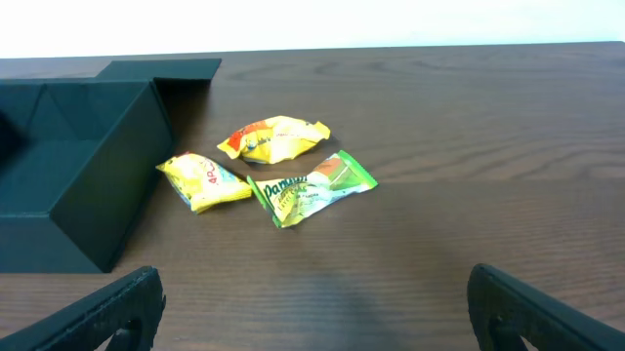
The nearer to the camera, of the crinkled yellow snack packet @ [270, 141] and the green packet @ [291, 196], is the green packet.
To fit around the crinkled yellow snack packet @ [270, 141], the fingers should spread 5 cm.
